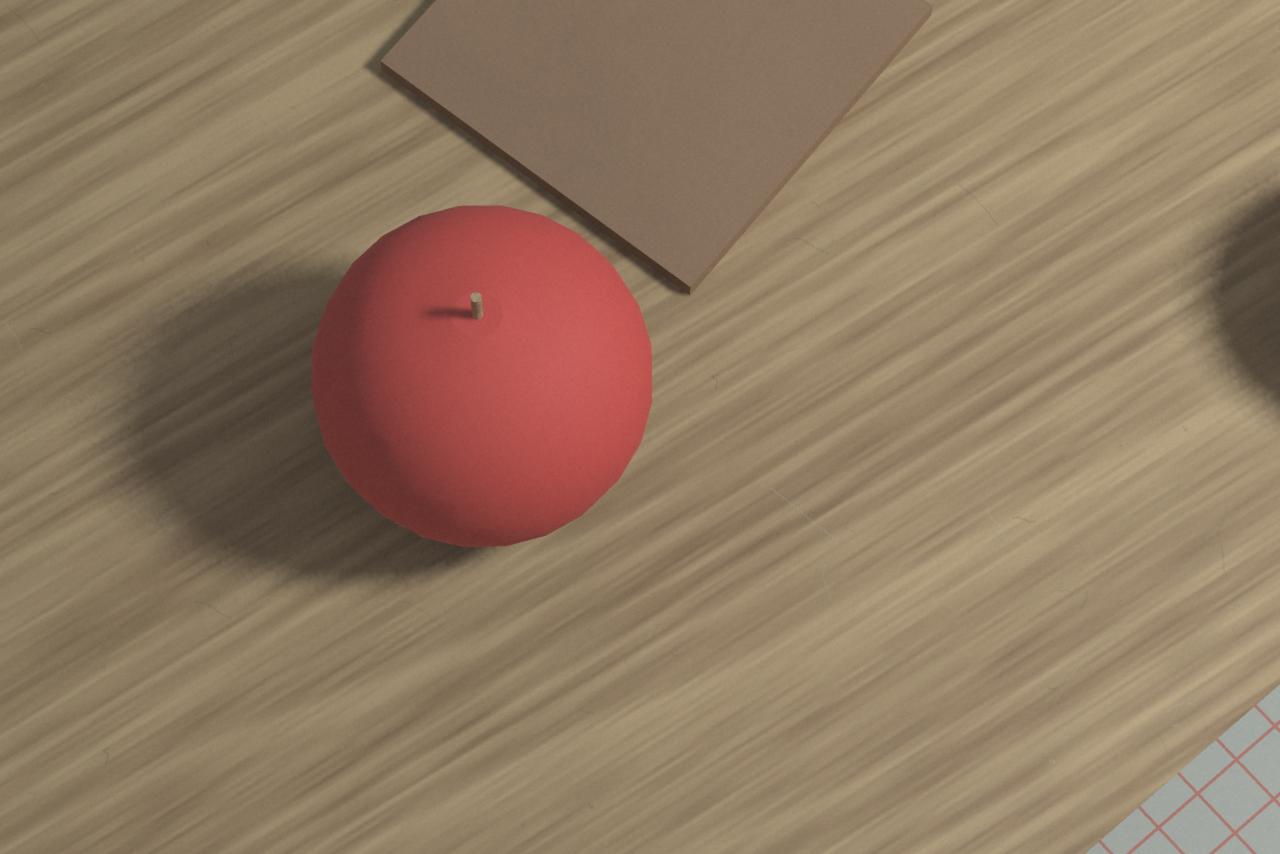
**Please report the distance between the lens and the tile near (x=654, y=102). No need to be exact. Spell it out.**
One hundred two centimetres.

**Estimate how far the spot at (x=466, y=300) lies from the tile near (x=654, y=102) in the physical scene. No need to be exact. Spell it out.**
Twelve centimetres.

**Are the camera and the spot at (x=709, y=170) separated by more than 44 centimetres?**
Yes.

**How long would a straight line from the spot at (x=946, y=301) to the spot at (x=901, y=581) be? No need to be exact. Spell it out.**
Eight centimetres.

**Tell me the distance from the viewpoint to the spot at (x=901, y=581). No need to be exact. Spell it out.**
Ninety-eight centimetres.

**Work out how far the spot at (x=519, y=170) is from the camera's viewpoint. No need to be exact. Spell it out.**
One hundred two centimetres.

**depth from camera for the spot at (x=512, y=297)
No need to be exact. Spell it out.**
Ninety-three centimetres.

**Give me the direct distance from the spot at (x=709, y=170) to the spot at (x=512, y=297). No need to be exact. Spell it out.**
Eleven centimetres.

